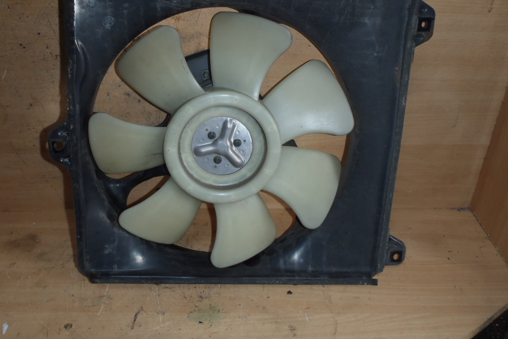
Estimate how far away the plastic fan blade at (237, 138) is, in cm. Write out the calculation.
Opposite edges: (89, 125), (353, 125)
Real size ≈ 32.9 cm
Size in pixels = 353 - 89 = 264 px
Focal length ≈ 460 px
Depth = focal length × real size / size in pixels = 460 × 32.9 / 264 = 57.3 cm
